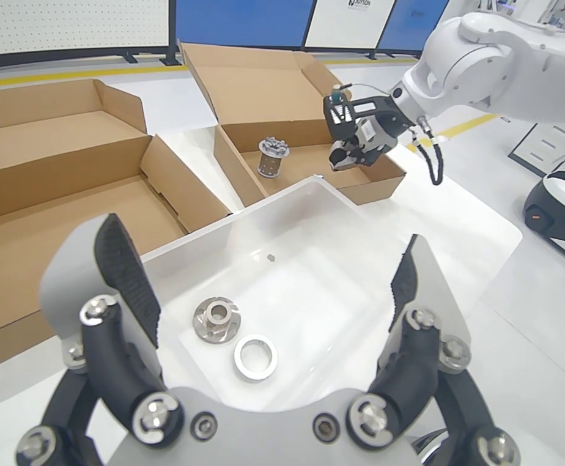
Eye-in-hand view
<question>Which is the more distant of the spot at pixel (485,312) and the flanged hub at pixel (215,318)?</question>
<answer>the spot at pixel (485,312)</answer>
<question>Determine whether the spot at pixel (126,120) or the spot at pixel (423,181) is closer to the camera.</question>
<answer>the spot at pixel (126,120)</answer>
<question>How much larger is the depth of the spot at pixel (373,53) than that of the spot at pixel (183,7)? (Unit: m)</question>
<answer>around 1.487 m</answer>
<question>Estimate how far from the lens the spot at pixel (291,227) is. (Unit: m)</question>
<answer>around 0.477 m</answer>
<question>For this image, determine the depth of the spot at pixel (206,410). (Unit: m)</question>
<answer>around 0.062 m</answer>
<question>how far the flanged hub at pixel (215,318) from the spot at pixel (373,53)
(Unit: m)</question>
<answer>around 3.575 m</answer>
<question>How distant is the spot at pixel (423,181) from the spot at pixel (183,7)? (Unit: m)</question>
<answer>around 1.790 m</answer>
